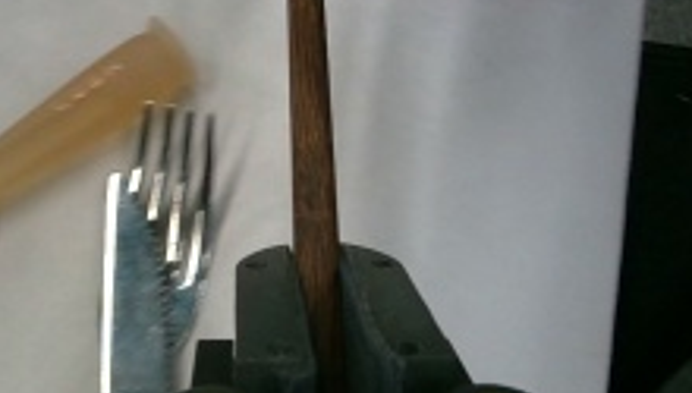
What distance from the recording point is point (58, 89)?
170 mm

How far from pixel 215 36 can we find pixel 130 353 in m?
0.095

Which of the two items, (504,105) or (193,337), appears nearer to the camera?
(193,337)

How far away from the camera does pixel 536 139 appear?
0.649ft

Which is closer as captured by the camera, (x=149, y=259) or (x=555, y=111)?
(x=149, y=259)

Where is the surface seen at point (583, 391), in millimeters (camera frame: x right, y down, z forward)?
(57, 47, 169)

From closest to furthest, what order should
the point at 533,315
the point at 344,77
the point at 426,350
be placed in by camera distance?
the point at 426,350 < the point at 533,315 < the point at 344,77

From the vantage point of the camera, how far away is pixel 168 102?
0.598 feet

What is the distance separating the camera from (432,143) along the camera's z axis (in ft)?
0.633

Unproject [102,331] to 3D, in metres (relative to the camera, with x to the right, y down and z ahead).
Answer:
(-0.059, 0.033, 0.159)

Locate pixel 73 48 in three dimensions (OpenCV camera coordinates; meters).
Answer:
(-0.078, -0.042, 0.191)

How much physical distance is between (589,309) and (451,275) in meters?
0.035

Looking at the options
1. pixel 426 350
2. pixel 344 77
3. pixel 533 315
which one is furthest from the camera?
pixel 344 77

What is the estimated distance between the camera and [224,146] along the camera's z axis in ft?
0.604

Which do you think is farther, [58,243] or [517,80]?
[517,80]

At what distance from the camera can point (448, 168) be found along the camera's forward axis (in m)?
0.190

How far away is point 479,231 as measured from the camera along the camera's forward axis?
0.184 m

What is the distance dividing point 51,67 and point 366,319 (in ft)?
0.468

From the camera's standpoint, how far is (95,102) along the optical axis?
16.8 centimetres

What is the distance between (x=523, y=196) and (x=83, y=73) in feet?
0.394

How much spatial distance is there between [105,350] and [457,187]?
10.0cm

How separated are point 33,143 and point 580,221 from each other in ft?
0.469

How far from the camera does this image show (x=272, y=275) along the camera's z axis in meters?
0.100
